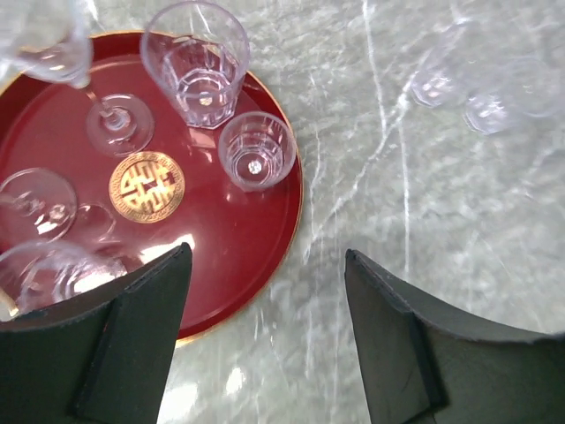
If a level laser beam moves downward across the image from its top, which of the tall tumbler at pixel x=202, y=66 or the short tumbler at pixel x=257, y=150 does it cross first?
the tall tumbler

Would lifting the gold emblem straight up in the picture leave it on the left side of the image?
yes

If the picture were mirrored top-to-bottom, would the tall tumbler at pixel x=202, y=66 then sit nearer the top edge than the gold emblem?
no

To guard the gold emblem against a sideways collision with the short tumbler at pixel x=257, y=150, on which side of the gold emblem should a bumper go, left or right?
right

